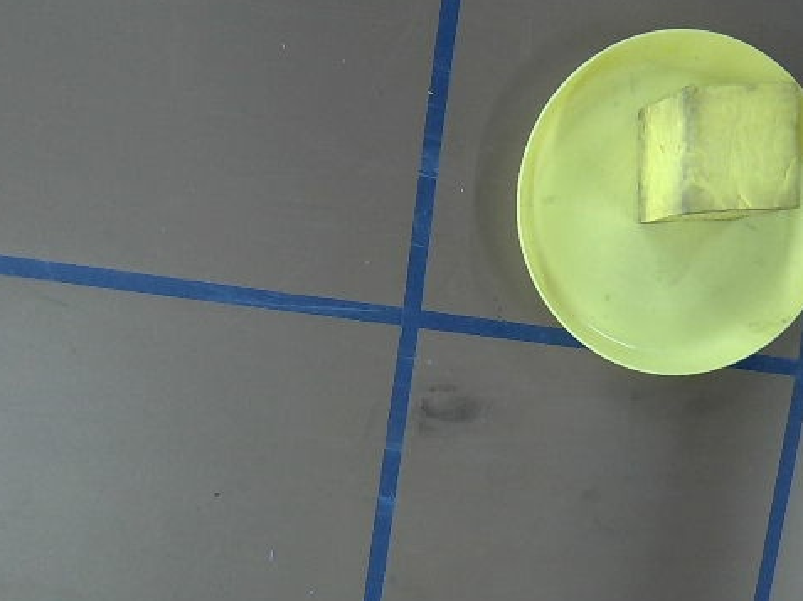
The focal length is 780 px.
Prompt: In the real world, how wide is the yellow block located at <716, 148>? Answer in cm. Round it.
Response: 8

